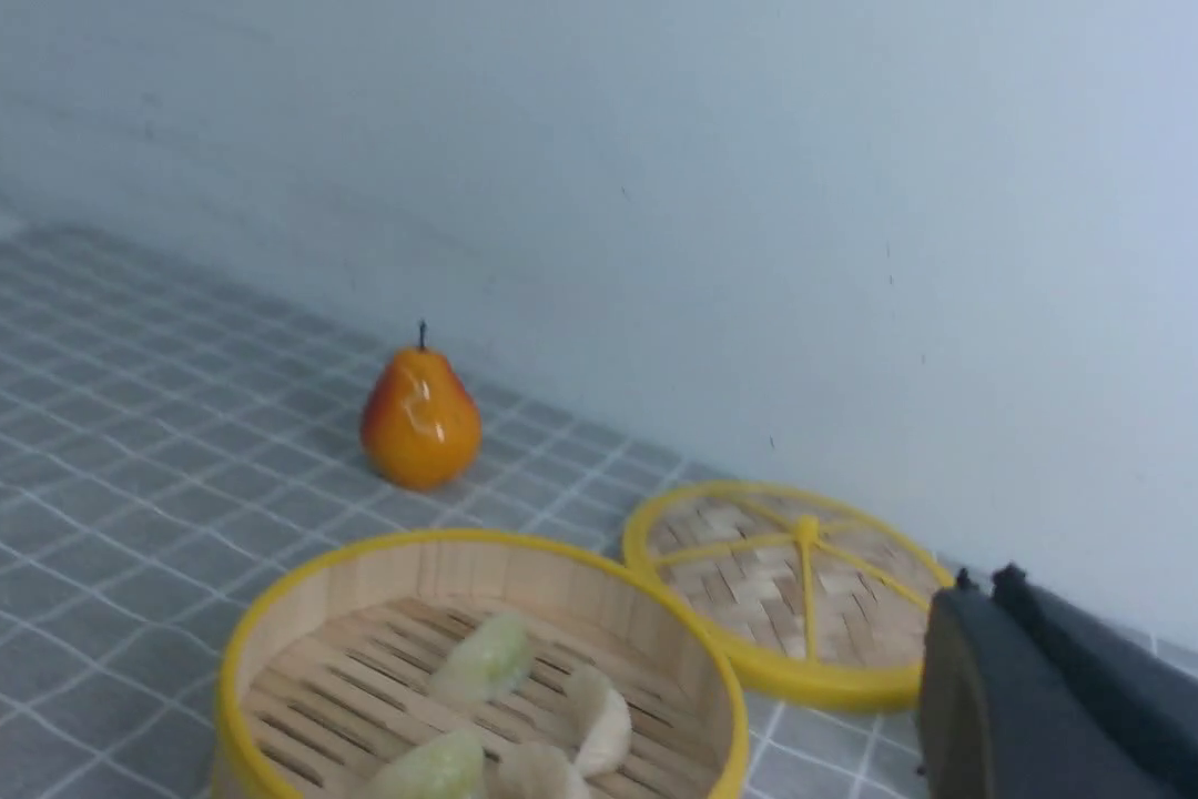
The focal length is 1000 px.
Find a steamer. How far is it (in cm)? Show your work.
Pixel: (305, 620)
Opposite edges: (222, 664), (727, 664)
Size in pixels = 727 − 222 = 505 px
True size ≈ 22.1 cm
Depth = focal length × true size / size in pixels = 1000 × 22.1 / 505 = 43.8 cm
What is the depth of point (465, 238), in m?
0.769
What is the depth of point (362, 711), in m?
0.460
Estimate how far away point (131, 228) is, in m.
0.922
